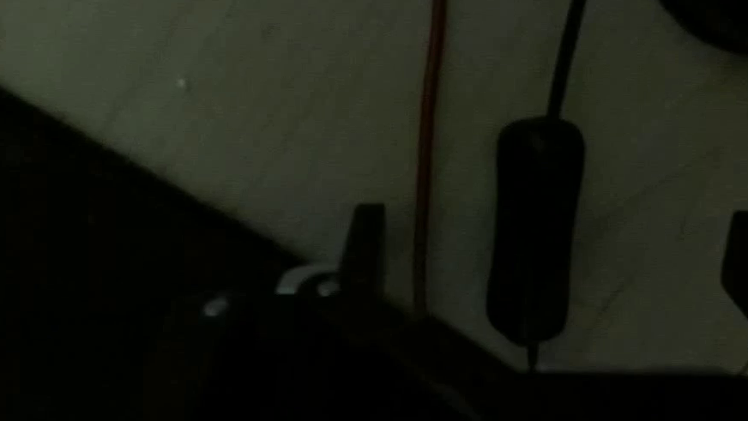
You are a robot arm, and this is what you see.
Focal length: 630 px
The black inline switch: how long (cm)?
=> 6.6 cm
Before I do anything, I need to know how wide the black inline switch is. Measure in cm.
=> 2.1 cm
